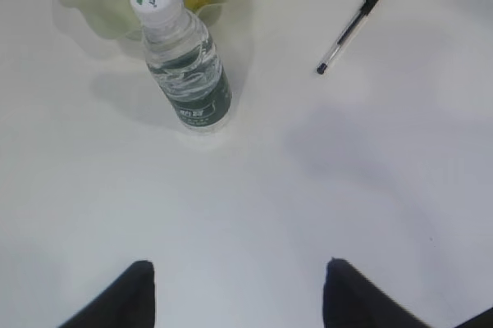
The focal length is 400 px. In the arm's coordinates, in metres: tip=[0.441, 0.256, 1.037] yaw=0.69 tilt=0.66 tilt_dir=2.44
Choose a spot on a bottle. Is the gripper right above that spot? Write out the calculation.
Bottle: at (188, 69)
Spot straight below the gripper: (273, 298)
Error right in the picture: about -0.057 m
Error up in the picture: about 0.169 m
Picture right, in the arm's axes = (cos(yaw), sin(yaw)) = (cos(0.69), sin(0.69)) = (0.771, 0.637)
Picture up, in the arm's axes = (-sin(yaw), cos(yaw)) = (-0.637, 0.771)
Move = error right * picture right + error up * picture up = -0.057 * (0.771, 0.637) + 0.169 * (-0.637, 0.771) = (-0.152, 0.094) m
New position = tip + move = (0.441, 0.256) + (-0.152, 0.094) = (0.289, 0.350) m
Length of the move = sqrt((-0.152)^2 + 0.094^2) = 0.179 m
Lined up (within 0.02 m)? 0.179 >= 0.02, so no
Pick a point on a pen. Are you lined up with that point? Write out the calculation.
Pen: at (347, 37)
Spot straight below the gripper: (273, 298)
Error right in the picture: about 0.084 m
Error up in the picture: about 0.269 m
Picture right, in the arm's axes = (cos(yaw), sin(yaw)) = (cos(0.69), sin(0.69)) = (0.771, 0.637)
Picture up, in the arm's axes = (-sin(yaw), cos(yaw)) = (-0.637, 0.771)
Move = error right * picture right + error up * picture up = 0.084 * (0.771, 0.637) + 0.269 * (-0.637, 0.771) = (-0.107, 0.261) m
New position = tip + move = (0.441, 0.256) + (-0.107, 0.261) = (0.334, 0.517) m
Length of the move = sqrt((-0.107)^2 + 0.261^2) = 0.282 m
Lined up (within 0.02 m)? 0.282 >= 0.02, so no
